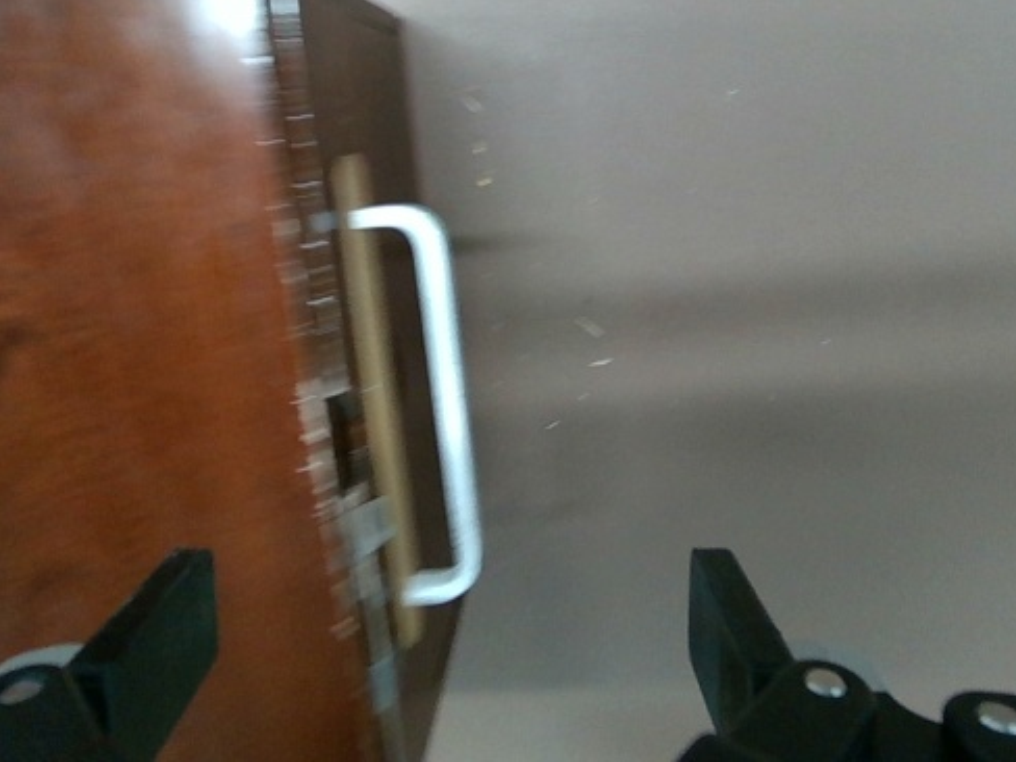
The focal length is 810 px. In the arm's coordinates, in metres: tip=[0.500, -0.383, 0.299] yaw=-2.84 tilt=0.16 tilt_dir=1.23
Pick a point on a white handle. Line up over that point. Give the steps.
White handle: at (448, 583)
Spot straight below the gripper: (536, 264)
Gap right in the picture ≈ -0.029 m
Gap up in the picture ≈ -0.099 m
Picture right, in the arm's axes = (cos(yaw), sin(yaw)) = (cos(-2.84), sin(-2.84)) = (-0.955, -0.297)
Picture up, in the arm's axes = (-sin(yaw), cos(yaw)) = (0.297, -0.955)
Move = gap right · picture right + gap up · picture up = -0.029 · (-0.955, -0.297) + (-0.099) · (0.297, -0.955) = (-0.002, 0.103) m
Goal = tip + move = (0.500, -0.383) + (-0.002, 0.103) = (0.498, -0.280) m
Length of the move = √((-0.002)² + 0.103²) = 0.103 m
Already lined up (within 0.02 m)? 0.103 ≥ 0.02, so no
